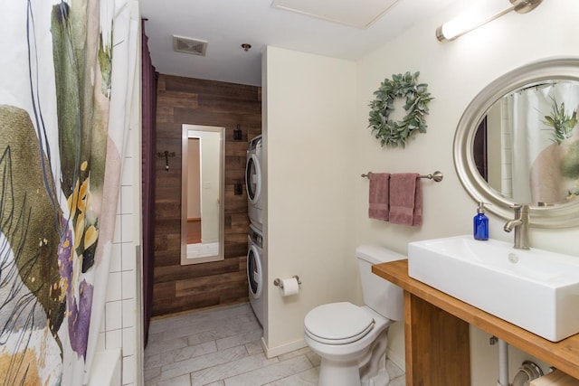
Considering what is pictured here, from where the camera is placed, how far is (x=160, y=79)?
98.1 inches

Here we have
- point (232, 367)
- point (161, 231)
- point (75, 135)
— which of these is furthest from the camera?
point (161, 231)

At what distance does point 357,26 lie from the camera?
1713mm

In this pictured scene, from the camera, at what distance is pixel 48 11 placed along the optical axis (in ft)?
1.93

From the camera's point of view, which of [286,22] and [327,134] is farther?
[327,134]

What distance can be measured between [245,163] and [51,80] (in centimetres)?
218

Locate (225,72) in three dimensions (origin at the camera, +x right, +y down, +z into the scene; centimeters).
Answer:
(-61, -115, 247)

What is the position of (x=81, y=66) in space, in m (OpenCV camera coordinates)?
(-0.60, -0.36, 0.74)

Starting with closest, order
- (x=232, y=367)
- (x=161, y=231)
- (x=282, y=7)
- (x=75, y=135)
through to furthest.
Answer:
(x=75, y=135) → (x=282, y=7) → (x=232, y=367) → (x=161, y=231)

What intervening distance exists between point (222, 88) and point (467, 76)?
2158 millimetres

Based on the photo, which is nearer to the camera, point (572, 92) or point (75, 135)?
point (75, 135)

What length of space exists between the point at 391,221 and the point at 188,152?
77.9 inches

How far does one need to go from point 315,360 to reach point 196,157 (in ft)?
6.80

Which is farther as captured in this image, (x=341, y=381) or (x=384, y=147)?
(x=384, y=147)

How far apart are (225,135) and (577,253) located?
2607 mm

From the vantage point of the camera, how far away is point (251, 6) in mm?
1514

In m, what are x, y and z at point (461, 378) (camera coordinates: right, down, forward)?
(0.93, 1.00, 1.39)

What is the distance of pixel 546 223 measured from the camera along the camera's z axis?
1.12 metres

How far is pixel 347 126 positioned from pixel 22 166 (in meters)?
2.05

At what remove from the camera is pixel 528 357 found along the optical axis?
1.19 m

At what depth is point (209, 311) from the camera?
264 cm

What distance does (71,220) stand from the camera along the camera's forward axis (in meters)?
0.72

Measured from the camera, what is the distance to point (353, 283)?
88.1 inches
